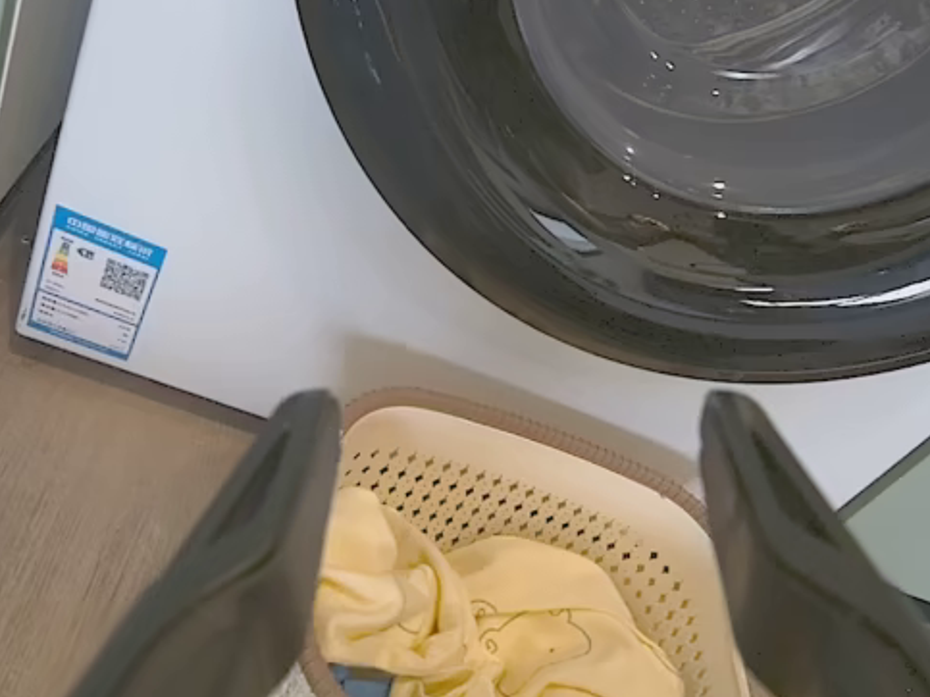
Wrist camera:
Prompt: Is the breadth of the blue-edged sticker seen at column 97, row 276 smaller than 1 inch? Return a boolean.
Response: False

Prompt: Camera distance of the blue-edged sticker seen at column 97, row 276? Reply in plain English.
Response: It's about 23.1 inches away.

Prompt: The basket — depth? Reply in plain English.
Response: Looks like 25.0 inches.

